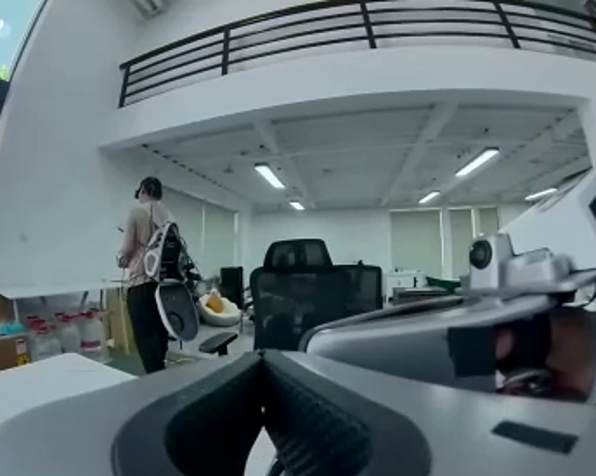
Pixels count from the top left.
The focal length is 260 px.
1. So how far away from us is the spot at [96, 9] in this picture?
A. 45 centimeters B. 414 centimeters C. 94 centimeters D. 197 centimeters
D
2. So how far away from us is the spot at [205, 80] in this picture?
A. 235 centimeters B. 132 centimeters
A
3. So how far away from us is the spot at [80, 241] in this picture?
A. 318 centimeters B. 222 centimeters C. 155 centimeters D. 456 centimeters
B
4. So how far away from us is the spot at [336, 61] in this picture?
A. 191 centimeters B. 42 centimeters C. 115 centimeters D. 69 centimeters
A
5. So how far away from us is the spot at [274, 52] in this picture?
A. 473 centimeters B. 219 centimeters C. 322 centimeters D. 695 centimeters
B
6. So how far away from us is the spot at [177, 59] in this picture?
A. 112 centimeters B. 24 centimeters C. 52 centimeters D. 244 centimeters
D
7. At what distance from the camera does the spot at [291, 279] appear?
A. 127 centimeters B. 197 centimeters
A
